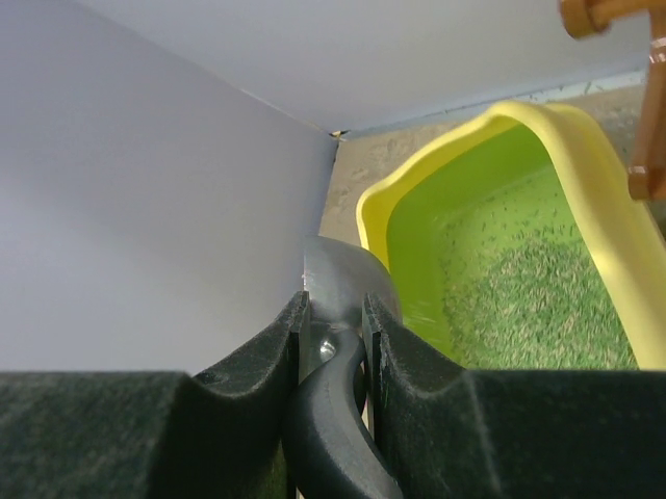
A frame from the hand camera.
How far back from the lens is the spot at pixel (305,73) in millimeters?

The picture puts the spot at pixel (305,73) at a depth of 631 millimetres.

Is the spot at pixel (340,173) at less than 370 millimetres from the camera? True or false?

False.

Depth estimate for the yellow litter box at (609,238), please. (Unit: millimeters)

The depth of the yellow litter box at (609,238) is 297 millimetres.

Estimate how far from the lens the grey metal scoop at (338,272) is. (Unit: millimeters)

The camera sees the grey metal scoop at (338,272) at a depth of 160 millimetres.

Is the distance from the camera to the spot at pixel (66,317) greater than the distance to the spot at pixel (575,57)? True or false?

True.

Distance of the spot at pixel (621,35) from the lens in millimeters?

The range from the camera to the spot at pixel (621,35) is 401 millimetres.

How far does the spot at pixel (619,207) lie from the point of view of this shot in millimeters?

The depth at the spot at pixel (619,207) is 316 millimetres.

What's the distance to the spot at pixel (282,131) from the camera position in millimeters?

The depth of the spot at pixel (282,131) is 794 millimetres.

